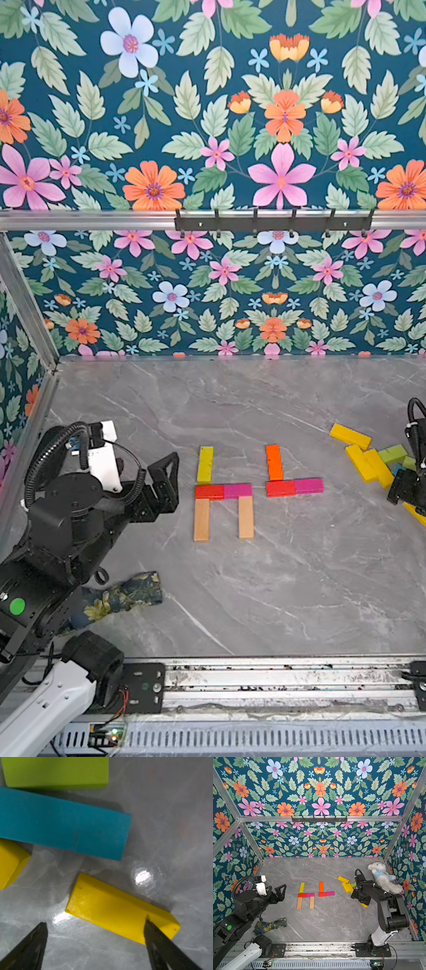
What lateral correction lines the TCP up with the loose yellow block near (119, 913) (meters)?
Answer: Right 0.022 m.
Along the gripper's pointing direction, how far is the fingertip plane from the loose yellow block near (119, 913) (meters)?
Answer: 0.005 m.
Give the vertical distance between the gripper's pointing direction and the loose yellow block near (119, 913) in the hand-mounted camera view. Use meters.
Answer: Up 0.011 m.
